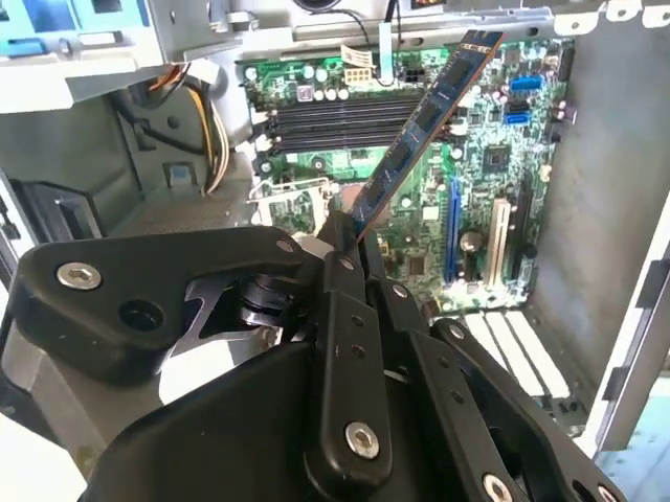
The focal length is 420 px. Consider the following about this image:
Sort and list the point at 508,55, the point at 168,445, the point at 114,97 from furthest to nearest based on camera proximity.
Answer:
1. the point at 114,97
2. the point at 508,55
3. the point at 168,445

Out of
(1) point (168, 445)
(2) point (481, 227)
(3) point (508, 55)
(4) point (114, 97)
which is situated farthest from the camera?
(2) point (481, 227)

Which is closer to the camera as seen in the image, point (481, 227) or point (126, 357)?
point (126, 357)

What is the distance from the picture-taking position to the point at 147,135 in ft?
1.112

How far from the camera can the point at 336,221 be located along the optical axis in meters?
0.149

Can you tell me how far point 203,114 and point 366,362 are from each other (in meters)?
0.297

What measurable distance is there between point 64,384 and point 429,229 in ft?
1.107

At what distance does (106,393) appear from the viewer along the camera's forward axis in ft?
0.213

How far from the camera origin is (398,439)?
0.073 m

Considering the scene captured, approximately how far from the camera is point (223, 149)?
1.093 ft

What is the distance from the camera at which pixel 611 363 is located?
250 millimetres

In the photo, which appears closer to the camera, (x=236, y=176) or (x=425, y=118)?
(x=425, y=118)

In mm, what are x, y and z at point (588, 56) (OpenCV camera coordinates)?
(179, -136, 287)

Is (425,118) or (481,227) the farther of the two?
(481,227)

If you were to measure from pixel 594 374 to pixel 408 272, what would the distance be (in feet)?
0.553

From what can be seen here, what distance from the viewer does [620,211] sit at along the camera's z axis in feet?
0.886

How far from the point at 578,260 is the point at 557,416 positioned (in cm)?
12.0

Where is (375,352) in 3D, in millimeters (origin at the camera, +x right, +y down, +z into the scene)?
(8, 21, 84)

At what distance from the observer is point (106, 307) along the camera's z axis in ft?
0.220

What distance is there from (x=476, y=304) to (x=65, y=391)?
399 mm

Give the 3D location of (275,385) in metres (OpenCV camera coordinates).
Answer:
(-0.010, 0.024, 0.074)

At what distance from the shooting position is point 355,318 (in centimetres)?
9.3

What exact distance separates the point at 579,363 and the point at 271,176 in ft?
0.964
